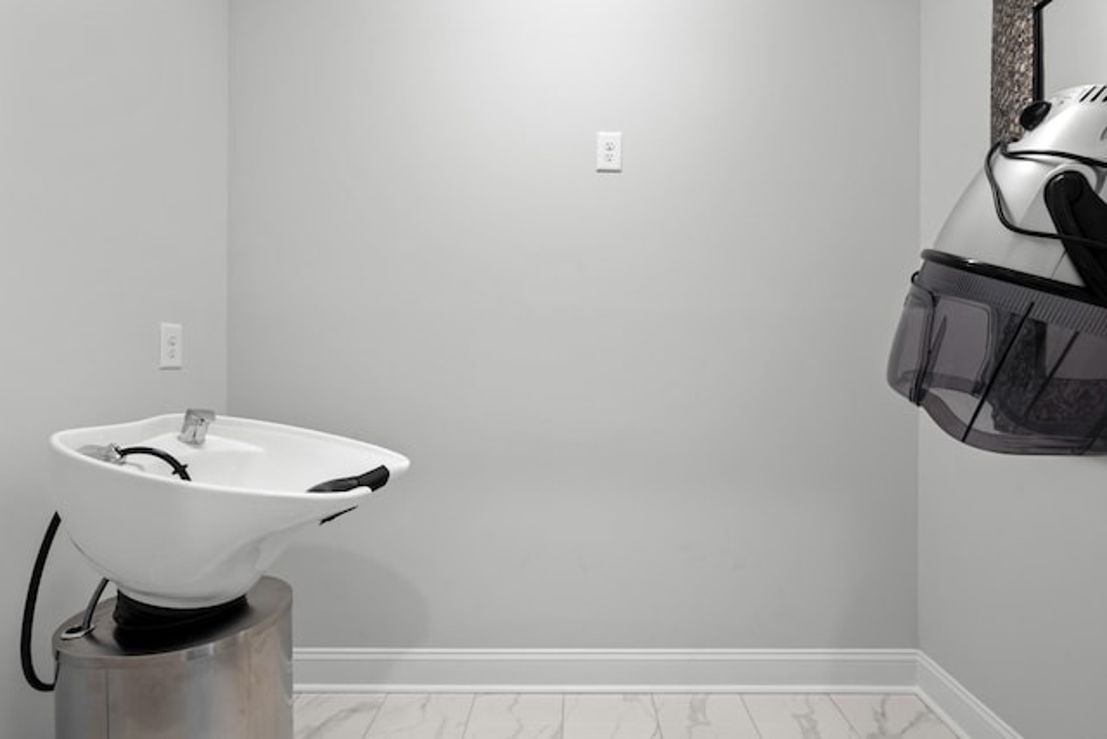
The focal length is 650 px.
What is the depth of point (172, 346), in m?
1.69
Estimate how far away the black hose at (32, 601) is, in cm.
115.8
